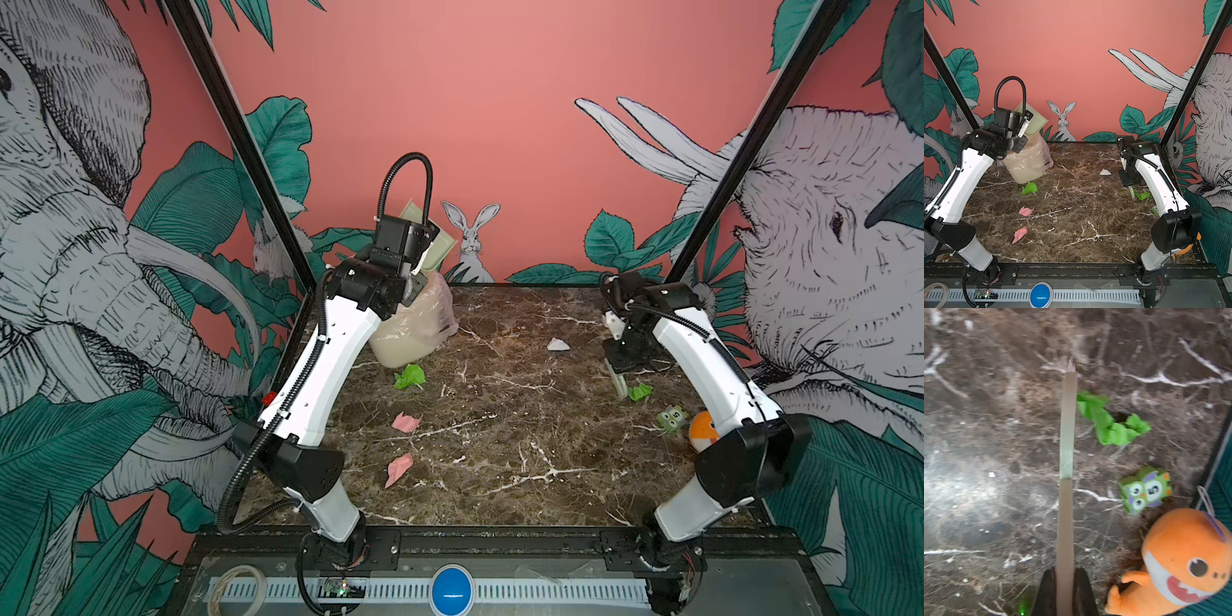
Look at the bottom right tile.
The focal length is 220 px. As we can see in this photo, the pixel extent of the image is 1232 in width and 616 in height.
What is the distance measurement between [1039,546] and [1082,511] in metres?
0.081

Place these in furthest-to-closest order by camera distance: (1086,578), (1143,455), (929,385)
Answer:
(1143,455), (929,385), (1086,578)

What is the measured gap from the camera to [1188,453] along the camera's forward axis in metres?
0.339

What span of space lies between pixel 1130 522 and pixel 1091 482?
97 millimetres

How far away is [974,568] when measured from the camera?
0.304 meters

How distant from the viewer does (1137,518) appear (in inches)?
13.90

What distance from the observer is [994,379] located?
236 millimetres

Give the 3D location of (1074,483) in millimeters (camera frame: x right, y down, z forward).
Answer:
(-6, 29, 305)

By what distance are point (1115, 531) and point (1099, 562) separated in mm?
57

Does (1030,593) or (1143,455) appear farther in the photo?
(1030,593)

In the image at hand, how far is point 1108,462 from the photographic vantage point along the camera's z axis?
30.9 centimetres

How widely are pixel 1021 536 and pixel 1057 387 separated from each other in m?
0.199

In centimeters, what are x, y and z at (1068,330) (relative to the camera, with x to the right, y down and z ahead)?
(-1.1, -13.8, 24.1)

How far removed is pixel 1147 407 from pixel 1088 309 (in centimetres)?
13.4

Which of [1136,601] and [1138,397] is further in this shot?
[1136,601]

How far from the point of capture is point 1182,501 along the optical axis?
0.366 m

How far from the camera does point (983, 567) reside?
0.308m

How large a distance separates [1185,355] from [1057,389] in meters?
0.171

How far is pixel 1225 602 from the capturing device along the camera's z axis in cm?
37.6

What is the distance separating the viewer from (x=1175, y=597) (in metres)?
0.313

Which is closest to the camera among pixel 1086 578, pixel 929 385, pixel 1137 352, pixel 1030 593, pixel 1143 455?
pixel 1086 578

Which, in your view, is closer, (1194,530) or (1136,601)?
(1194,530)

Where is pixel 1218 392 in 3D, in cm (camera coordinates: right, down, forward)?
(19.5, -9.2, 31.8)
